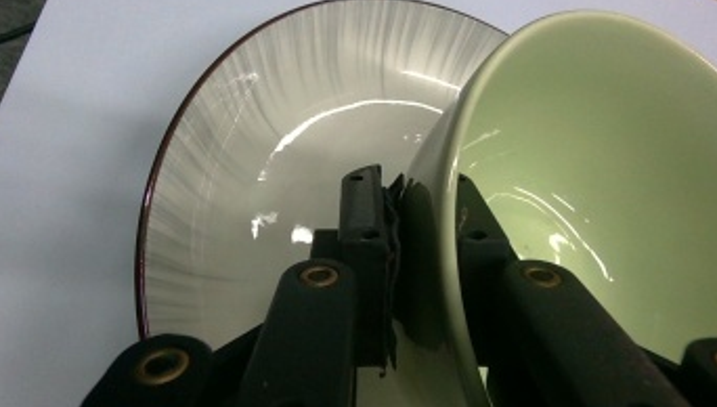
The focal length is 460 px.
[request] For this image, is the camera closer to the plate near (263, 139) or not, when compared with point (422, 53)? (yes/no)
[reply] Yes
